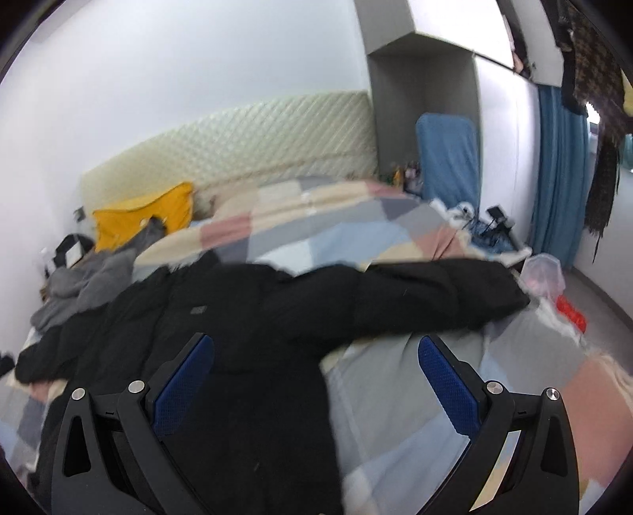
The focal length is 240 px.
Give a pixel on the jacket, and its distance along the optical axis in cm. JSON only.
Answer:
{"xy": [245, 317], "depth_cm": 40.2}

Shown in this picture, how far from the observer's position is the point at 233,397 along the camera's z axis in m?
0.277

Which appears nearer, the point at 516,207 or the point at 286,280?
the point at 286,280

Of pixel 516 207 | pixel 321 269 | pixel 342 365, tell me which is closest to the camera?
pixel 342 365

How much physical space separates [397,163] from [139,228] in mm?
1455

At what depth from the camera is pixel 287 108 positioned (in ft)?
3.369

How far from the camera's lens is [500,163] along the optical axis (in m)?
0.948

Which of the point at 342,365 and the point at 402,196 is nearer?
the point at 342,365

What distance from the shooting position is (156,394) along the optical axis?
6.1cm

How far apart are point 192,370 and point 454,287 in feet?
1.261

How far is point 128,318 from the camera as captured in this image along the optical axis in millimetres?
431

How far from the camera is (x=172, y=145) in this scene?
0.983 metres

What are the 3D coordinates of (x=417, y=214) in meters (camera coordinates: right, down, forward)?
(0.331, -0.157, 0.713)

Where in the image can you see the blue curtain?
(562, 174)

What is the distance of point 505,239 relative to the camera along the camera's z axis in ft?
2.570

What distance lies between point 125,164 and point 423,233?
1.438 metres

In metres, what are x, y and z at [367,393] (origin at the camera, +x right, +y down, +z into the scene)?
(0.070, 0.168, 0.279)

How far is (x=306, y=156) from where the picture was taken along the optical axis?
1156 millimetres

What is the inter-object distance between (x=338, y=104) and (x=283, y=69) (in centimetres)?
36.4
